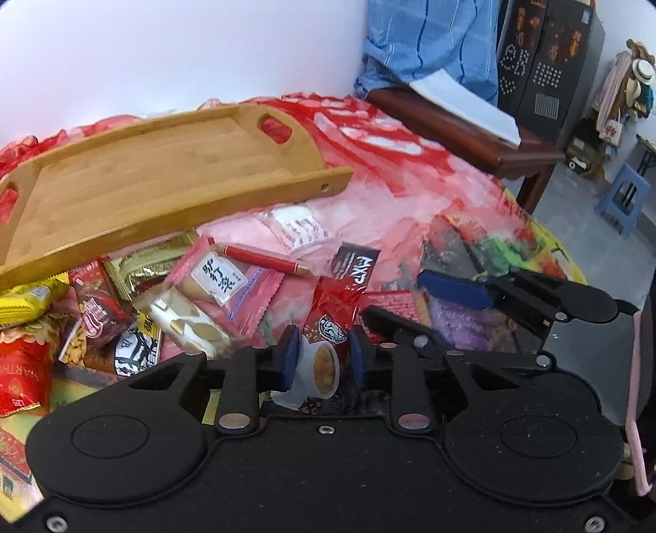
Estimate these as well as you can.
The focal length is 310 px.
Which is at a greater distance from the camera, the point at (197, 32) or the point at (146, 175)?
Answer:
The point at (197, 32)
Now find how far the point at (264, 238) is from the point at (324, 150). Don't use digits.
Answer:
Seven inches
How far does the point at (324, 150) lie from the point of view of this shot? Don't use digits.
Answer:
Fourteen inches
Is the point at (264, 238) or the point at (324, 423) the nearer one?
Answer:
The point at (324, 423)
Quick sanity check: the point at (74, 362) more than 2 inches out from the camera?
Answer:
Yes
